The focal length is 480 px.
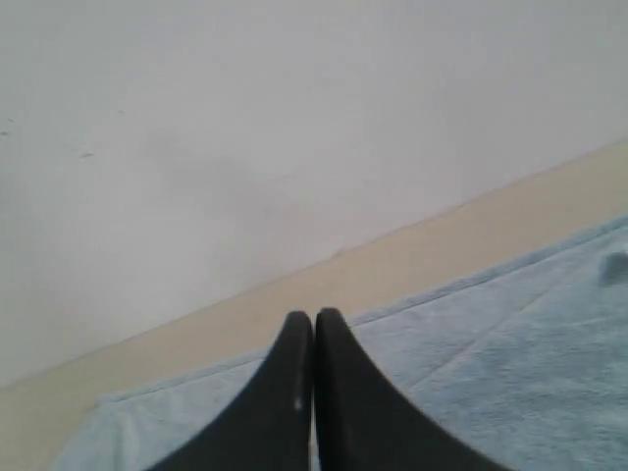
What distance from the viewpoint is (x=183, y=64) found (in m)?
0.64

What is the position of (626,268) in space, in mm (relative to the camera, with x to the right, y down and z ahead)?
(276, 46, 430)

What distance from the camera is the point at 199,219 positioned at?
743 millimetres

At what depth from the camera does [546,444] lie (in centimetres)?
32.4

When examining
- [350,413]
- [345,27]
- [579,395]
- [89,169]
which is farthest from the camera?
[89,169]

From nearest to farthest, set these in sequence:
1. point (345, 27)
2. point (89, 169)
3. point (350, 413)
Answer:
1. point (350, 413)
2. point (345, 27)
3. point (89, 169)

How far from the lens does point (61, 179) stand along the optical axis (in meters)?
0.75

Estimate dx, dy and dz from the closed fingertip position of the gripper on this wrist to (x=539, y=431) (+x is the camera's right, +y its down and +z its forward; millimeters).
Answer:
(156, 115, 214)

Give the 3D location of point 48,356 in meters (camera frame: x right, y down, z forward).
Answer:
(-0.505, 0.269, 0.934)

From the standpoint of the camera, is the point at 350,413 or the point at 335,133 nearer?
the point at 350,413

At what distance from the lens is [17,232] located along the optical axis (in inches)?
32.12

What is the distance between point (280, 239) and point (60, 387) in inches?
18.84

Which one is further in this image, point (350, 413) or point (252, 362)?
point (252, 362)

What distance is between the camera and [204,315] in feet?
2.65

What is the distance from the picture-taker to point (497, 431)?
1.150 feet

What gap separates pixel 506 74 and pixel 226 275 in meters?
0.50

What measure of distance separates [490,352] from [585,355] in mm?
74

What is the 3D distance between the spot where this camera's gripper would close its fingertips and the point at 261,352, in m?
0.51

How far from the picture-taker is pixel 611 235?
478mm

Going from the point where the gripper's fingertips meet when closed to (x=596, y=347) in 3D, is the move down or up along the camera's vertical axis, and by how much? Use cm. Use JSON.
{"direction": "down", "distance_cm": 6.8}

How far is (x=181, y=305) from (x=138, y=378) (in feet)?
0.47

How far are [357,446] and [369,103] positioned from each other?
0.58 metres

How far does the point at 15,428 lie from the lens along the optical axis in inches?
30.97

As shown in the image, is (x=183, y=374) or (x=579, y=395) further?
(x=183, y=374)

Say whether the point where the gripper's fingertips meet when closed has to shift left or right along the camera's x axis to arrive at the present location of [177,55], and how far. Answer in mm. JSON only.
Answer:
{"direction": "left", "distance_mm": 176}

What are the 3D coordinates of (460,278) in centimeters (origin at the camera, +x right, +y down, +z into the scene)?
(16.3, 6.8, 53.5)

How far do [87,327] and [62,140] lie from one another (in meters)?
0.36
